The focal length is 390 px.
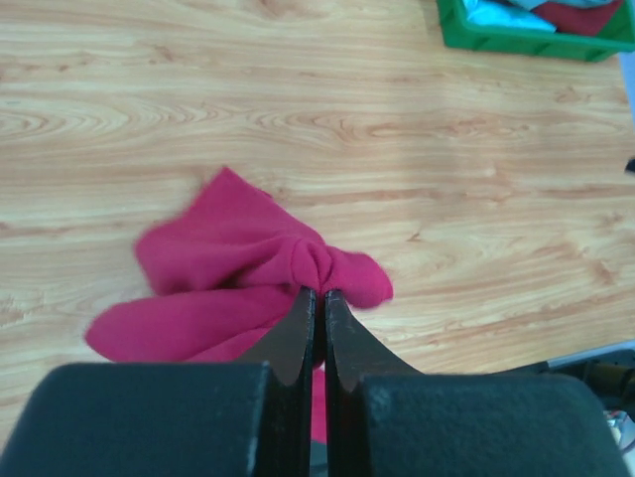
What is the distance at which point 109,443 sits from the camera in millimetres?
29

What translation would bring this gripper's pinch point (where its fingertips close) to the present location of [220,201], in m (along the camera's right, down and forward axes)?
(-0.121, -0.068, 0.307)

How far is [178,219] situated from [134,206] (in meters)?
0.051

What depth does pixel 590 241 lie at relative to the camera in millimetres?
640

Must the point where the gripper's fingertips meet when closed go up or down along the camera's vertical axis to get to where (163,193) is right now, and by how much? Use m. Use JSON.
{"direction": "up", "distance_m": 0.077}

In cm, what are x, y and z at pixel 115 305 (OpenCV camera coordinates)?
(-21.2, 6.5, 39.0)

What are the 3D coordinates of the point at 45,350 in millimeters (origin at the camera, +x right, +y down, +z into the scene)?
(-286, 111, 392)

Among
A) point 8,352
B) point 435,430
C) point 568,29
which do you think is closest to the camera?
point 435,430

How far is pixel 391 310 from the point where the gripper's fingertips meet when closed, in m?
0.383

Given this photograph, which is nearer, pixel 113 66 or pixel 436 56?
pixel 113 66

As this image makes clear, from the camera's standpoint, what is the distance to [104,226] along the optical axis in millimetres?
427

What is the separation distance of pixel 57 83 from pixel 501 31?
607 millimetres

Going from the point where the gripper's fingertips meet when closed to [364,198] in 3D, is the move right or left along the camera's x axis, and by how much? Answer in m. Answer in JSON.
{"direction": "right", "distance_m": 0.056}

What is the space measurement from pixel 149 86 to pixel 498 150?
0.512 meters

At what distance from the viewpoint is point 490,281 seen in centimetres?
56.8

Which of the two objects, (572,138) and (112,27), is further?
(572,138)

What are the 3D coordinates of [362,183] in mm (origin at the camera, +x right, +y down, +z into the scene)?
(53, -79, 530)

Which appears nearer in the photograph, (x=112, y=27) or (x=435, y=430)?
(x=435, y=430)

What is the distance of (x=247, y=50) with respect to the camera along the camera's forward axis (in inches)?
20.15

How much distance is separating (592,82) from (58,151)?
2.816ft

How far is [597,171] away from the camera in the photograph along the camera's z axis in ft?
2.200

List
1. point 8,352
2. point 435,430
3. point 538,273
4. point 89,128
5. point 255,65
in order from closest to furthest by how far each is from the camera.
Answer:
point 435,430 → point 8,352 → point 89,128 → point 255,65 → point 538,273

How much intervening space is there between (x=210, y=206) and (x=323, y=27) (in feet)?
1.028

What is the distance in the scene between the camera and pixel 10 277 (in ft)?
1.291

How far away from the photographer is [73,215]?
1.378ft

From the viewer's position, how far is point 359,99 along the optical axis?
0.550 metres

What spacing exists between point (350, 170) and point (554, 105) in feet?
1.349
